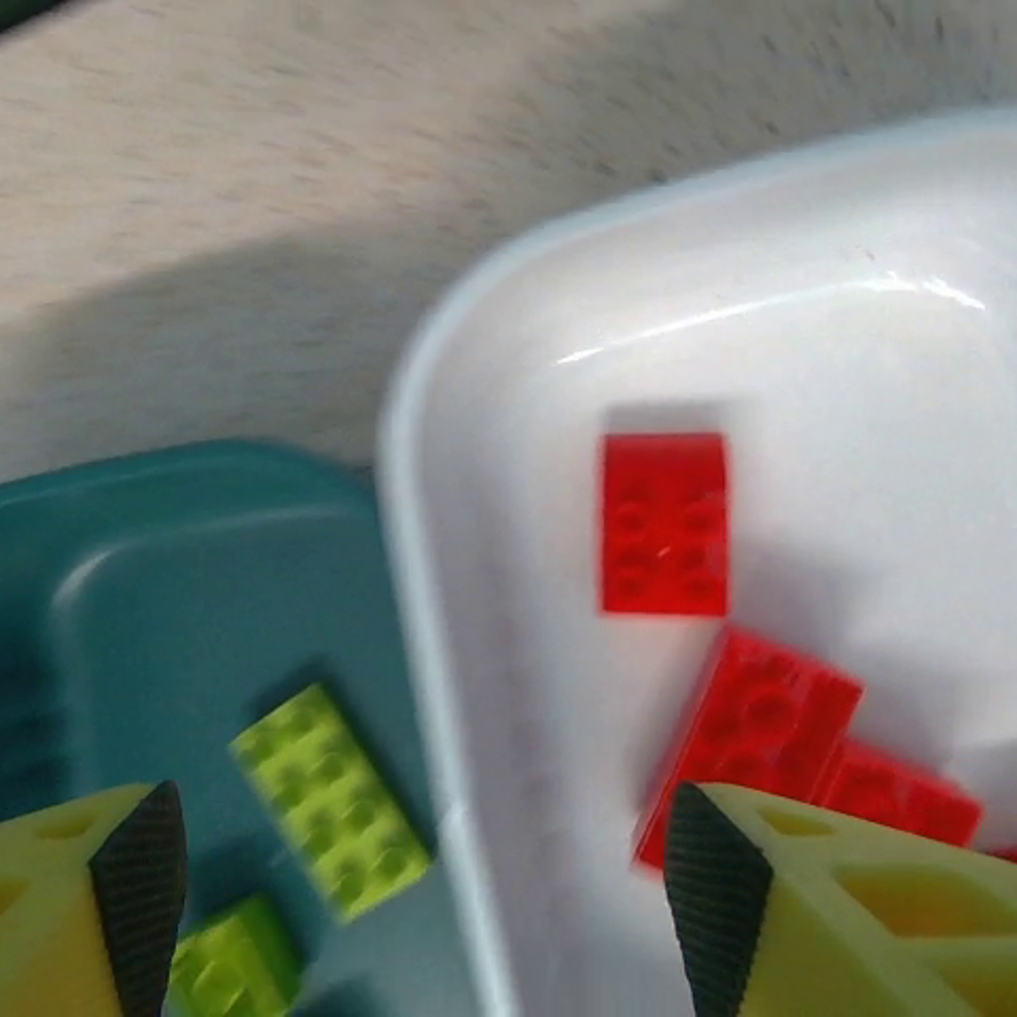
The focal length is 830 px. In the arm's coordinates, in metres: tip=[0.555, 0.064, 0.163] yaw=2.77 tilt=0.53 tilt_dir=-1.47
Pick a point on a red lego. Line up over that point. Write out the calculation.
Red lego: at (666, 482)
Going straight down, the gripper lands at: (558, 644)
Error right in the image ≈ 0.030 m
Error up in the image ≈ 0.044 m
Image right, in the arm's axes = (cos(yaw), sin(yaw)) = (cos(2.77), sin(2.77)) = (-0.932, 0.363)
Image up, in the arm's axes = (-sin(yaw), cos(yaw)) = (-0.363, -0.932)
Move = error right × image right + error up × image up = 0.030 × (-0.932, 0.363) + 0.044 × (-0.363, -0.932) = (-0.044, -0.030) m
Target = tip + move = (0.555, 0.064) + (-0.044, -0.030) = (0.511, 0.034) m
Distance to move = √((-0.044)² + (-0.030)²) = 0.053 m
Lined up before moving (within 0.02 m)? 0.053 ≥ 0.02, so no
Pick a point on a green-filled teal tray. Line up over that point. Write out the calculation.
Green-filled teal tray: at (77, 634)
Going straight down, the gripper lands at: (558, 644)
Error right in the image ≈ -0.161 m
Error up in the image ≈ 0.000 m
Image right, in the arm's axes = (cos(yaw), sin(yaw)) = (cos(2.77), sin(2.77)) = (-0.932, 0.363)
Image up, in the arm's axes = (-sin(yaw), cos(yaw)) = (-0.363, -0.932)
Move = error right × image right + error up × image up = -0.161 × (-0.932, 0.363) + 0.000 × (-0.363, -0.932) = (0.150, -0.058) m
Target = tip + move = (0.555, 0.064) + (0.150, -0.058) = (0.705, 0.006) m
Distance to move = √(0.150² + (-0.058)²) = 0.161 m
Lined up before moving (within 0.02 m)? 0.161 ≥ 0.02, so no
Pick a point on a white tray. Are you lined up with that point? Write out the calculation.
White tray: at (859, 306)
Going straight down, the gripper lands at: (558, 644)
Error right in the image ≈ 0.078 m
Error up in the image ≈ 0.088 m
Image right, in the arm's axes = (cos(yaw), sin(yaw)) = (cos(2.77), sin(2.77)) = (-0.932, 0.363)
Image up, in the arm's axes = (-sin(yaw), cos(yaw)) = (-0.363, -0.932)
Move = error right × image right + error up × image up = 0.078 × (-0.932, 0.363) + 0.088 × (-0.363, -0.932) = (-0.105, -0.054) m
Target = tip + move = (0.555, 0.064) + (-0.105, -0.054) = (0.450, 0.010) m
Distance to move = √((-0.105)² + (-0.054)²) = 0.118 m
Lined up (within 0.02 m)? 0.118 ≥ 0.02, so no
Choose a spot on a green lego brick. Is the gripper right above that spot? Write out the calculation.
Green lego brick: at (340, 816)
Going straight down, the gripper lands at: (558, 644)
Error right in the image ≈ -0.064 m
Error up in the image ≈ -0.052 m
Image right, in the arm's axes = (cos(yaw), sin(yaw)) = (cos(2.77), sin(2.77)) = (-0.932, 0.363)
Image up, in the arm's axes = (-sin(yaw), cos(yaw)) = (-0.363, -0.932)
Move = error right × image right + error up × image up = -0.064 × (-0.932, 0.363) + (-0.052) × (-0.363, -0.932) = (0.079, 0.025) m
Target = tip + move = (0.555, 0.064) + (0.079, 0.025) = (0.634, 0.089) m
Distance to move = √(0.079² + 0.025²) = 0.083 m
Lined up (within 0.02 m)? 0.083 ≥ 0.02, so no
